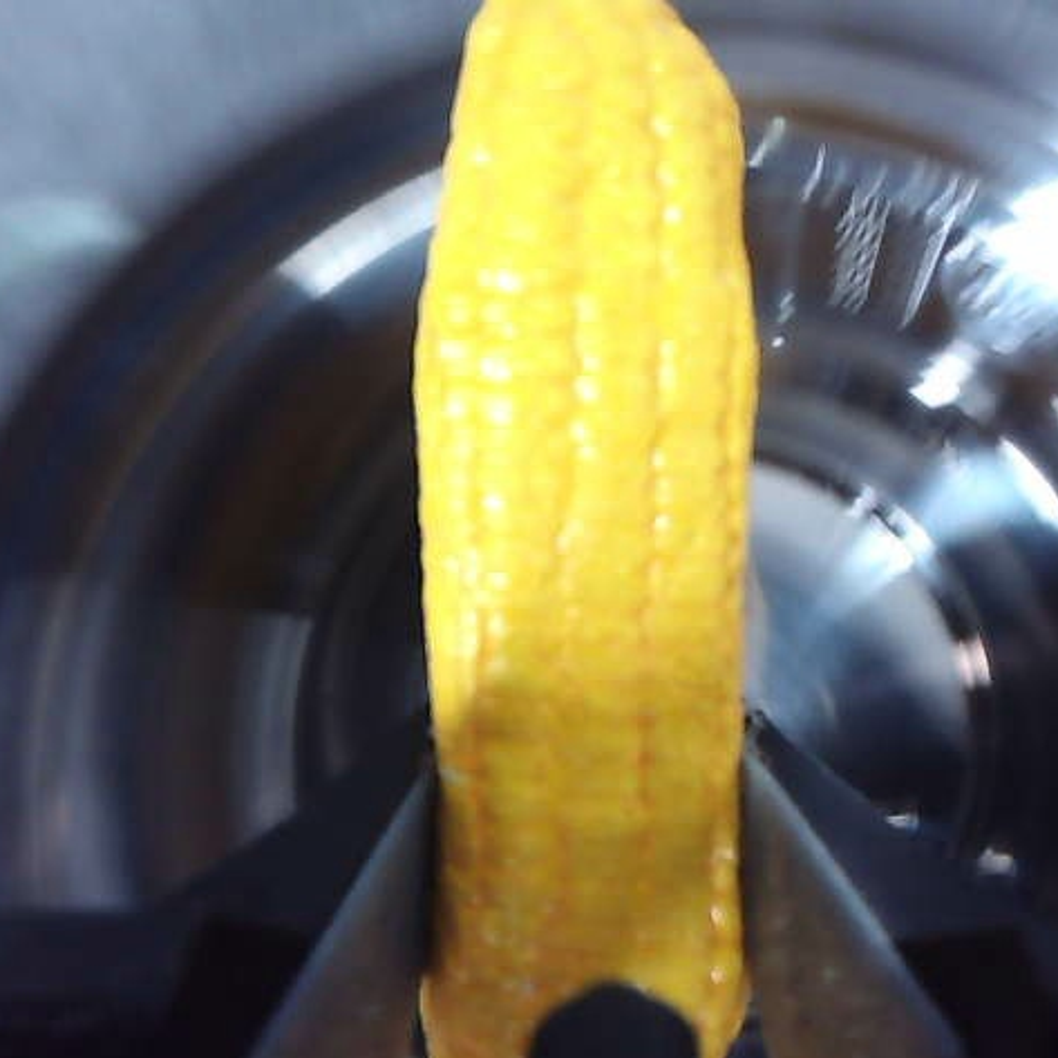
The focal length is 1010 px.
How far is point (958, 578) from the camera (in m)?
0.25
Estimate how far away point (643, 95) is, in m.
0.11
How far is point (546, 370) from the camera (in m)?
0.10
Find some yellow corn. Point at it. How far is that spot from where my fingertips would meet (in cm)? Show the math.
Where the fingertips would meet: pixel (600, 728), depth ≈ 13.4 cm
Yellow corn: pixel (587, 352), depth ≈ 10.6 cm
Forward = object depth - fingertip depth = 10.6 - 13.4 = -2.8 cm
Right of the fingertips ≈ -0.1 cm
Down from the fingertips ≈ -4.5 cm
Total distance = √(forward² + right² + down²) = √((-2.8)² + (-0.1)² + (-4.5)²) = 5.3 cm
